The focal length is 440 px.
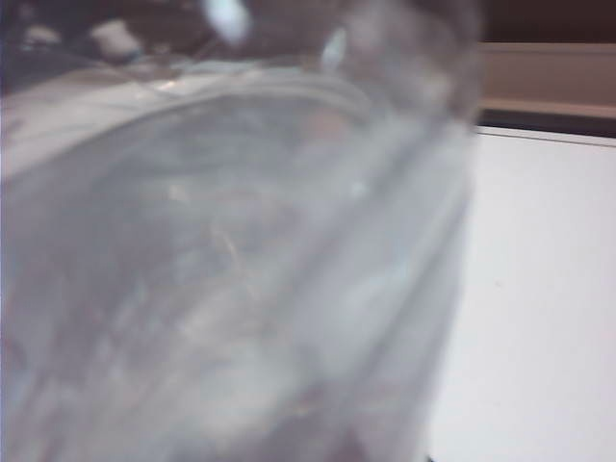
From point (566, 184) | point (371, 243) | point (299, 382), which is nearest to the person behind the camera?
point (299, 382)

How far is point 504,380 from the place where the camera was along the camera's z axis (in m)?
0.178

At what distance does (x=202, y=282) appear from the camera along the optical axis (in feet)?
0.715

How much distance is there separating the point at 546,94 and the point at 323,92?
0.761ft

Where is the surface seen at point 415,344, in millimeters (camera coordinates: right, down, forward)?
(47, 52, 201)

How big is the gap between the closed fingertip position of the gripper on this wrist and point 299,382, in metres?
0.094

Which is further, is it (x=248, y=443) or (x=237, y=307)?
(x=237, y=307)

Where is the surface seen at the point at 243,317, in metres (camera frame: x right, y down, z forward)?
(-0.033, 0.041, 0.207)

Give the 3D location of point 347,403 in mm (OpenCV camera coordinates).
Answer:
(14, 71, 178)

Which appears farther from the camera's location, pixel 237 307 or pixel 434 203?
pixel 434 203

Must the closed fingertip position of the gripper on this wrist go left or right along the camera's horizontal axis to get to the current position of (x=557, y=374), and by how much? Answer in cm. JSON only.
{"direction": "right", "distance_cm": 10.8}

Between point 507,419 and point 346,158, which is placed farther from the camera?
point 346,158

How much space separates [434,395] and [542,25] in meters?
0.413

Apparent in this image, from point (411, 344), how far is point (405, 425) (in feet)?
0.138

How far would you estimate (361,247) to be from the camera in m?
0.260

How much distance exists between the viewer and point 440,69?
45.6cm

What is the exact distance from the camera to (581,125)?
15.27 inches

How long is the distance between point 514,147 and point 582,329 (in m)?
0.211

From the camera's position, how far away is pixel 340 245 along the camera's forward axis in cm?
25.9

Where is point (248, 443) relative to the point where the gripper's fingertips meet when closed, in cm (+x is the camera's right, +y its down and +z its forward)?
(-1.5, 4.2, 6.7)

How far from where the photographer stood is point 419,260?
252mm

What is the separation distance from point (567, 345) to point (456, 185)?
15.5cm

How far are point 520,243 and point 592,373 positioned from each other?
0.093 m

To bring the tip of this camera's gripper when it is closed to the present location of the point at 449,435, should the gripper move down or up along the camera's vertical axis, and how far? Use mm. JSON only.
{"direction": "down", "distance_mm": 38}

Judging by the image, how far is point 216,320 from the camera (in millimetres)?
203

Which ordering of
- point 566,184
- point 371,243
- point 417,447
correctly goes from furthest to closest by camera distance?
point 566,184 > point 371,243 > point 417,447

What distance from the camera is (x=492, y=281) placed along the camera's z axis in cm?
23.0
